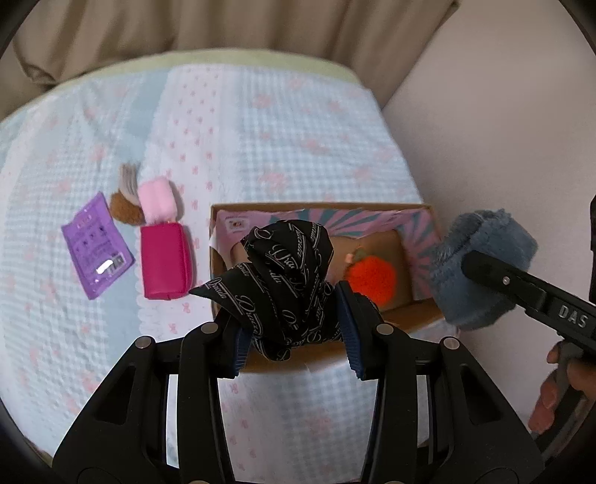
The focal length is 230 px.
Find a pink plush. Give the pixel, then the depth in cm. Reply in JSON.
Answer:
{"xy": [157, 201], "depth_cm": 28.7}

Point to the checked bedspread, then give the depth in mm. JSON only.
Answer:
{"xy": [279, 130], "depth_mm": 429}

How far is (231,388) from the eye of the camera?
26.2cm

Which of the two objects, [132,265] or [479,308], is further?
[132,265]

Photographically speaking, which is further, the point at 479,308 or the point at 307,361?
the point at 307,361

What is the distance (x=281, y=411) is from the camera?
0.852 ft

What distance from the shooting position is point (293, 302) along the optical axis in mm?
99

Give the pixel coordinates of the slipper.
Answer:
(460,290)

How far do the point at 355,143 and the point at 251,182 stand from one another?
251mm

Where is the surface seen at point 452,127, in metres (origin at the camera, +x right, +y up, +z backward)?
(0.443, 0.306, -0.486)

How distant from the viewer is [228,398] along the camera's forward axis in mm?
255

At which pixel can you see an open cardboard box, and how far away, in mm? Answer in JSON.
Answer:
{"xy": [421, 317], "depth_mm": 277}

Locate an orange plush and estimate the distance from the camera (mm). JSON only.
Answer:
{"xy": [371, 279], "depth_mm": 327}

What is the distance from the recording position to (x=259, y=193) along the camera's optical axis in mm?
371

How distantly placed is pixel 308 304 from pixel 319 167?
357 mm

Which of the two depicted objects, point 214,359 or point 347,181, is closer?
point 214,359

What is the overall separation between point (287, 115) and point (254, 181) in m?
0.193

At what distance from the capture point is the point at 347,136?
0.470 metres

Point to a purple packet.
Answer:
(97, 246)

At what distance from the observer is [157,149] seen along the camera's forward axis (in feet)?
1.164

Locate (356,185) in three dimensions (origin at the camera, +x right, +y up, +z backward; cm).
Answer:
(11.4, 9.5, -42.3)

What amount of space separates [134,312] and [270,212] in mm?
255

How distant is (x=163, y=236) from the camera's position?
28.0 cm
